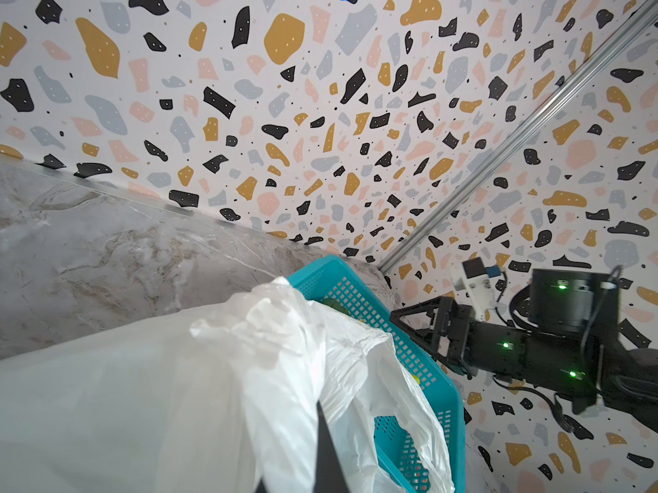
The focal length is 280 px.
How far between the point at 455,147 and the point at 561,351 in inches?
20.99

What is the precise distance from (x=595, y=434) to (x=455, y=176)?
601 mm

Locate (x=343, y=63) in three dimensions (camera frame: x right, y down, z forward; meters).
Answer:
(0.021, -0.292, 0.492)

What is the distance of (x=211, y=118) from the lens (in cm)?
46.6

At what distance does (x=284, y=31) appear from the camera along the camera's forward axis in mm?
427

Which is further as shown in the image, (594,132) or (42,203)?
(594,132)

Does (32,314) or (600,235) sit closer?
(32,314)

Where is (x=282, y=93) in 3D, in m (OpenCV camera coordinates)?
(-0.083, -0.246, 0.485)

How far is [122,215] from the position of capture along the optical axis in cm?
42.5

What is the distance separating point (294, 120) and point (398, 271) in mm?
602

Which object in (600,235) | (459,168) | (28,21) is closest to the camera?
(28,21)

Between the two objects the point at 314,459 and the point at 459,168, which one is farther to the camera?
the point at 459,168

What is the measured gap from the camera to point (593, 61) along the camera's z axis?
0.677 metres

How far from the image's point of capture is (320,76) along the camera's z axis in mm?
491

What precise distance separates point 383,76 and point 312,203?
0.285 meters

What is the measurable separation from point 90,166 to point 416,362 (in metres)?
0.674

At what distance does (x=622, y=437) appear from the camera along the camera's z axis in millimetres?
557

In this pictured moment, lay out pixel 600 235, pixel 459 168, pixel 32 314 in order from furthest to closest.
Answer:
pixel 459 168, pixel 600 235, pixel 32 314

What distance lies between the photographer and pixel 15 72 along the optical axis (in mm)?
334

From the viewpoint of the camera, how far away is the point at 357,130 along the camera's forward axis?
1.937 ft

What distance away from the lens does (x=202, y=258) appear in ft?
1.552

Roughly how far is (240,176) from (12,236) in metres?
0.346

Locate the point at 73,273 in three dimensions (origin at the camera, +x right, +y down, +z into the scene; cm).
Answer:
(-32.5, 3.2, 32.2)
